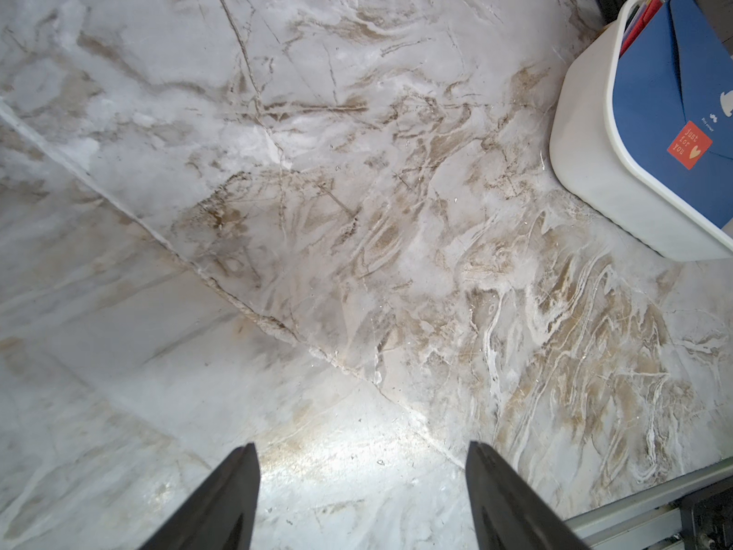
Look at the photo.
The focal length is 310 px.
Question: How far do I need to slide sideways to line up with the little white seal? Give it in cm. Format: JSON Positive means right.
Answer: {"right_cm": 33.1}

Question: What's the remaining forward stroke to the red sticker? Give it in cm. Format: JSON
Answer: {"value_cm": 24.0}

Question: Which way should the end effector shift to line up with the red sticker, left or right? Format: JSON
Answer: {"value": "right"}

